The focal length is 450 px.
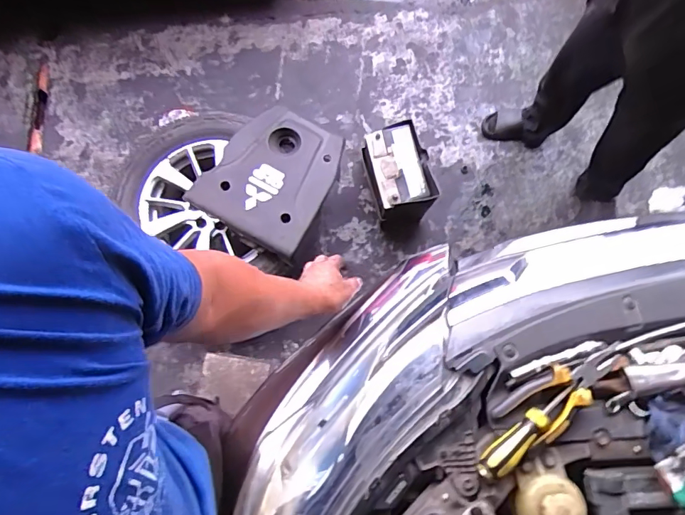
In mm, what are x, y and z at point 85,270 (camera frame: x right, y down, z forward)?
(-132, 7, 232)

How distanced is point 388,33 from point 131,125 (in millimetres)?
1198

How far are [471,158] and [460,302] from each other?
1390 millimetres

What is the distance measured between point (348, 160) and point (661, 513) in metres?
1.561

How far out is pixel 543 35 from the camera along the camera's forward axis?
2032 millimetres

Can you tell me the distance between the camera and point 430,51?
2.033 m

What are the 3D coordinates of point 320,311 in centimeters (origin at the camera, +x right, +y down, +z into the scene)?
(-3.3, 8.1, 67.1)

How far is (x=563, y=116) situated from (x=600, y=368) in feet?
4.501

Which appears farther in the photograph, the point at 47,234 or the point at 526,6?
the point at 526,6

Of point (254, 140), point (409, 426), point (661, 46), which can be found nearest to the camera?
point (409, 426)

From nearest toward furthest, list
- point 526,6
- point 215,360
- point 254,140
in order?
point 215,360 < point 254,140 < point 526,6

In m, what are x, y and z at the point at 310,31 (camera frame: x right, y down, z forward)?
(-0.142, -1.015, 2.036)

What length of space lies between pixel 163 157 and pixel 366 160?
2.497ft

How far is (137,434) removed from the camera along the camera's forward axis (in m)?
0.263

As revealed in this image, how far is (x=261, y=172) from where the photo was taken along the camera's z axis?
58.47 inches

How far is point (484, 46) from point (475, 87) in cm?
17.7

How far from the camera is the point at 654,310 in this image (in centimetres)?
62.3

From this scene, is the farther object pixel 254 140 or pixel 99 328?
pixel 254 140

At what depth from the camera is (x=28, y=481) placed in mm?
194

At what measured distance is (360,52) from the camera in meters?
2.037

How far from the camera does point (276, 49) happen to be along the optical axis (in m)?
1.948

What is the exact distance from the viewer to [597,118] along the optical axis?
1.877 meters

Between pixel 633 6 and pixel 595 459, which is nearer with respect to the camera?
pixel 595 459
